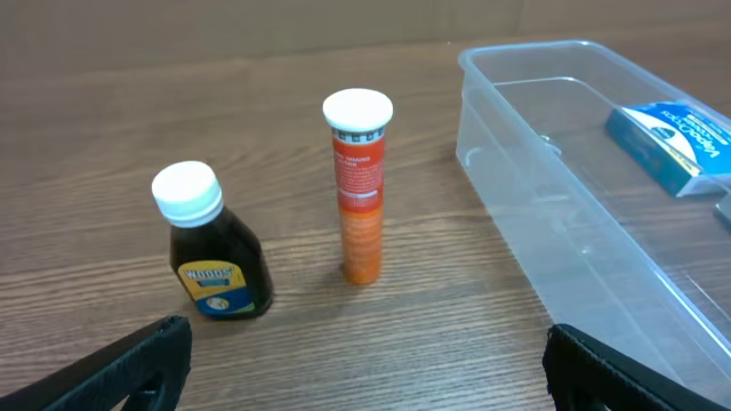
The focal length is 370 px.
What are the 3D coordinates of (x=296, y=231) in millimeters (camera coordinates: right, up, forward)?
(-58, -20, 306)

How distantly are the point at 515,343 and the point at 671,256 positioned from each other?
0.511 ft

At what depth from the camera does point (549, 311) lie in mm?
252

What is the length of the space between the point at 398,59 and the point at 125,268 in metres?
0.434

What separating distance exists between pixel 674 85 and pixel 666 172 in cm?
32.0

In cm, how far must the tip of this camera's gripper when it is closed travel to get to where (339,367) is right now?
14.7

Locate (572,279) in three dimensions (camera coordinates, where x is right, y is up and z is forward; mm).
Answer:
(125, -44, 224)

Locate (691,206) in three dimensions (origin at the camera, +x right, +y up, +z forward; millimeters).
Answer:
(277, 1, 313)

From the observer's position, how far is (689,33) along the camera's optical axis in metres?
0.604

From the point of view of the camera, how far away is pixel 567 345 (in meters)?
0.086

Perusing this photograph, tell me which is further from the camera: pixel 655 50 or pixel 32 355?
pixel 655 50

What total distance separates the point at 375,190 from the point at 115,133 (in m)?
0.360

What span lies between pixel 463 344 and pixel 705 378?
116 millimetres

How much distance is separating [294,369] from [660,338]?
19.2 centimetres

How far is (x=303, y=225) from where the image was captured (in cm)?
31.0

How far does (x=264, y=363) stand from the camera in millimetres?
228

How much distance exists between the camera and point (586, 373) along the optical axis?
0.078 metres

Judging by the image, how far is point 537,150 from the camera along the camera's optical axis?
220mm

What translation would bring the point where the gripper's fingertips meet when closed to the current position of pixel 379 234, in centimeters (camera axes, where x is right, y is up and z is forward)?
(0.9, 1.6, 14.2)

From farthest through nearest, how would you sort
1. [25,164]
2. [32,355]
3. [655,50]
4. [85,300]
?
[655,50] > [25,164] > [85,300] > [32,355]

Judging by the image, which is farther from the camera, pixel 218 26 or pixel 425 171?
pixel 218 26

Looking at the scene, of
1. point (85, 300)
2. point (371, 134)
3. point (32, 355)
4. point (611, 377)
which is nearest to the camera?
point (611, 377)

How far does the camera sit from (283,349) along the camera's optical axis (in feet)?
0.769

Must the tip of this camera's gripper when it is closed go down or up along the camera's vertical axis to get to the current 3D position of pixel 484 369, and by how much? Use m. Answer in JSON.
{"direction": "down", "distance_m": 0.065}

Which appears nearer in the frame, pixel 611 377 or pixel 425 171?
pixel 611 377

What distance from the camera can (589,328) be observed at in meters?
0.217

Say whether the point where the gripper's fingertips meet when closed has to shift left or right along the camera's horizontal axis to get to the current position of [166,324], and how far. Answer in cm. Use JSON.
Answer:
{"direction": "left", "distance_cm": 4.6}
